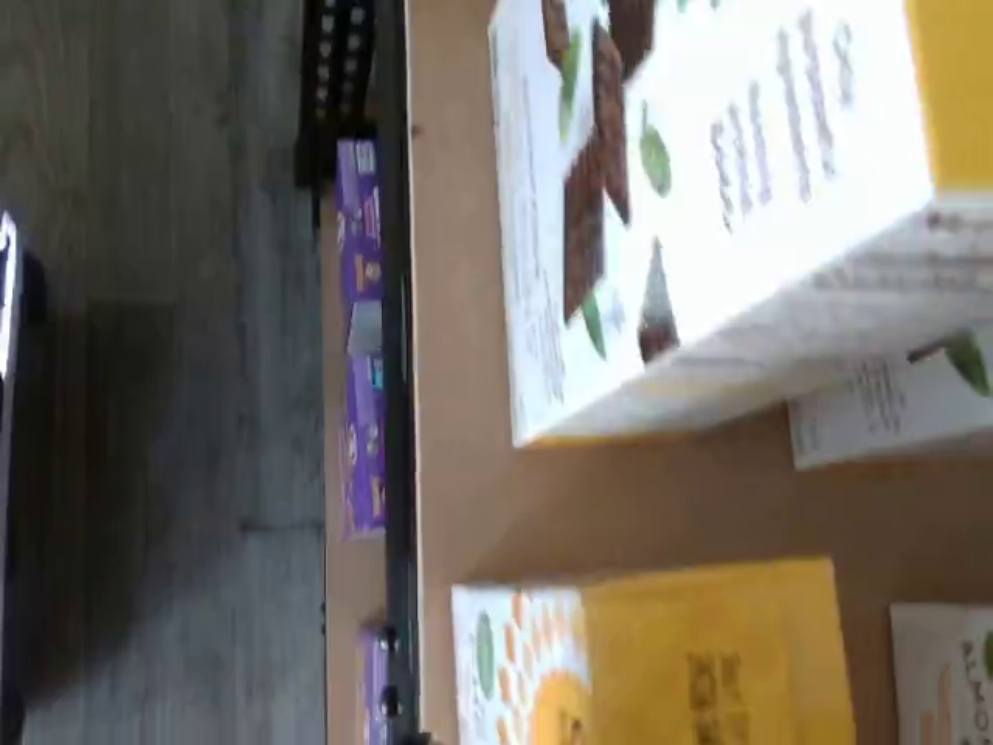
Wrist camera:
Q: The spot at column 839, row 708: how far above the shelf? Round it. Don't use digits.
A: fourteen centimetres
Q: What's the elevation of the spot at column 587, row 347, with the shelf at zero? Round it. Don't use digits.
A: eight centimetres
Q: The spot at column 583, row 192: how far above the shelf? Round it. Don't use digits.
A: nine centimetres
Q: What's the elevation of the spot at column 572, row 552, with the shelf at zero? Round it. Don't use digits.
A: zero centimetres
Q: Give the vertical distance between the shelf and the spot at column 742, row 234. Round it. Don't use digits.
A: sixteen centimetres
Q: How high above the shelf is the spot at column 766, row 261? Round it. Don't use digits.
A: sixteen centimetres
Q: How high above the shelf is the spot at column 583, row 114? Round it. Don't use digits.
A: nine centimetres
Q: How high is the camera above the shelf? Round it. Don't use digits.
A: twenty-eight centimetres
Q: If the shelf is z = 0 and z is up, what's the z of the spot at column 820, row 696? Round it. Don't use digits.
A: fourteen centimetres
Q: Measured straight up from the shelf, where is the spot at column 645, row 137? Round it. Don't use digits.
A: thirteen centimetres
